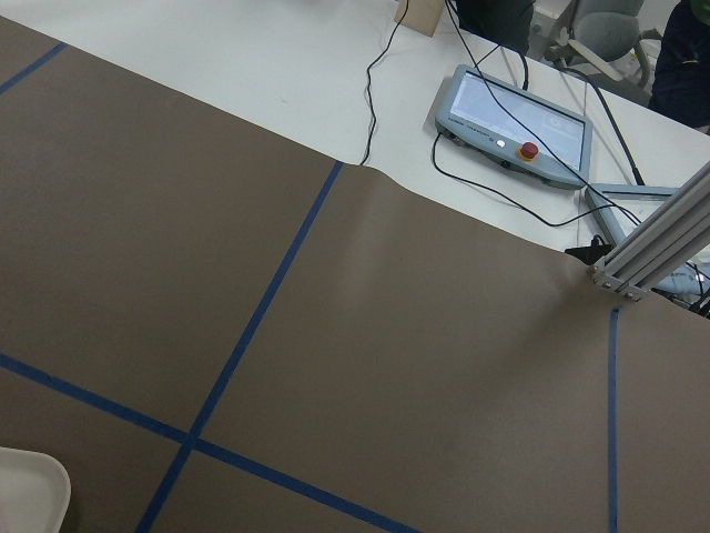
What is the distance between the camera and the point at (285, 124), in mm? Approx. 852 millimeters
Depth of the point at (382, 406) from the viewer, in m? Approx. 0.502 meters
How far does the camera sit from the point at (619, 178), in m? Approx. 1.005 meters
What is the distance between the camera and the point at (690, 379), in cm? Approx. 62.2 centimeters
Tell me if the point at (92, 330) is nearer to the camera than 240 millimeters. No
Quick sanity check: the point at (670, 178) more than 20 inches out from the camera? Yes
